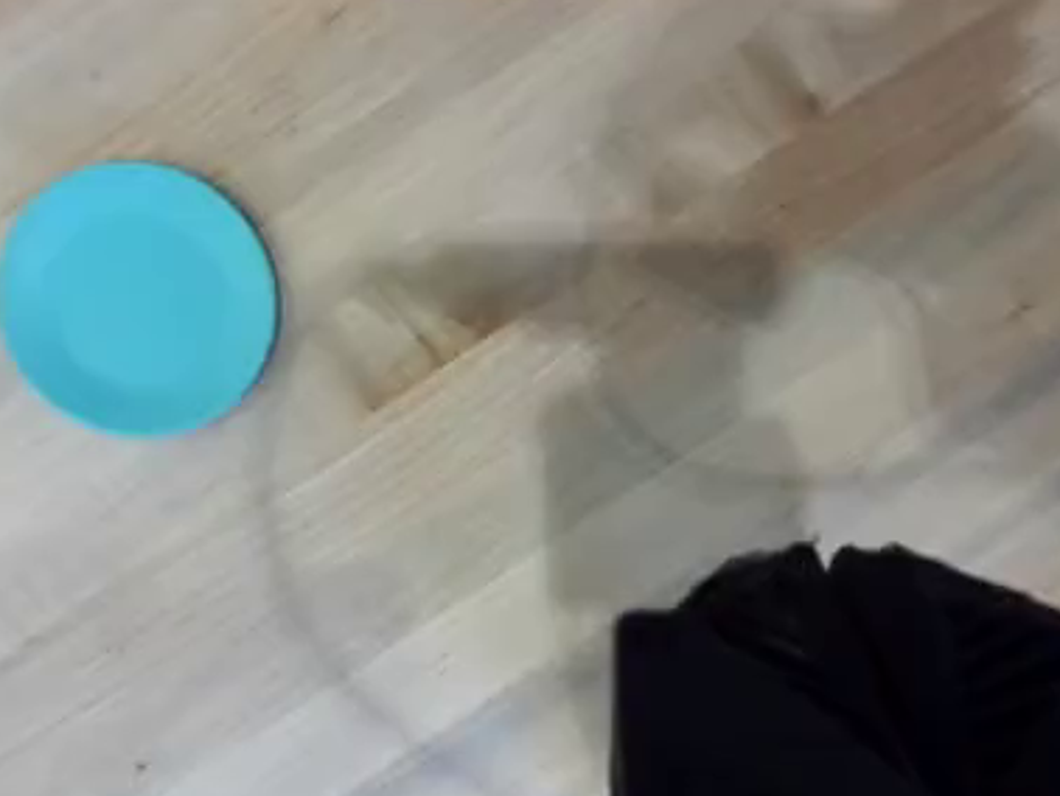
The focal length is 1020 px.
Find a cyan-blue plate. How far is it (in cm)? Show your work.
Position in the image: (136, 276)
Edge pixels: (136, 163), (136, 435)
Apparent size = 435 - 163 = 272 px
True size ~ 11.4 cm
Depth = focal length * true size / apparent size = 1020 * 11.4 / 272 = 42.8 cm
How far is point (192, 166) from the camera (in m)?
0.433
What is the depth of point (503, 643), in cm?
46.4
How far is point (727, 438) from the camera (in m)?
0.459
